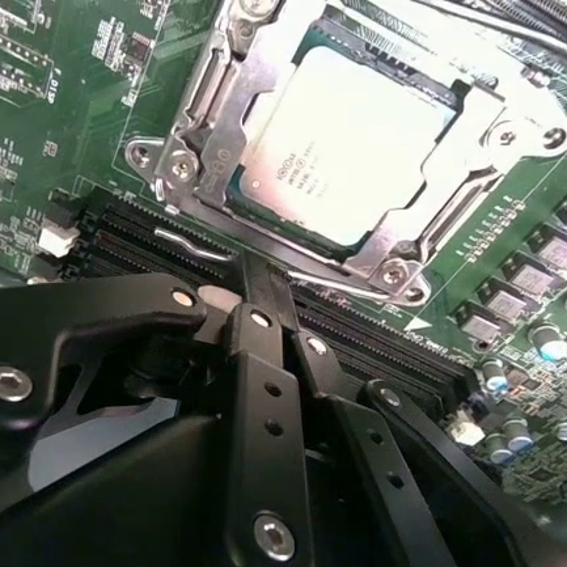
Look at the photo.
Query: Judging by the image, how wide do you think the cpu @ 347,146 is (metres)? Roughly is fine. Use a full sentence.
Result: From the image, the width of the cpu @ 347,146 is estimated at 0.04 m.
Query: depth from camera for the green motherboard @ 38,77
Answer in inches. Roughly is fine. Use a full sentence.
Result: Measured from the camera, the green motherboard @ 38,77 is 6 in away.
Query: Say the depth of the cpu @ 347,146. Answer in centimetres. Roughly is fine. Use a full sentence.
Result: The estimated depth of the cpu @ 347,146 from the camera is 13 cm.
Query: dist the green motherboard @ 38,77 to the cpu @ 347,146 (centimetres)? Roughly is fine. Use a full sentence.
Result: A straight line from the green motherboard @ 38,77 to the cpu @ 347,146 would be 9 cm long.
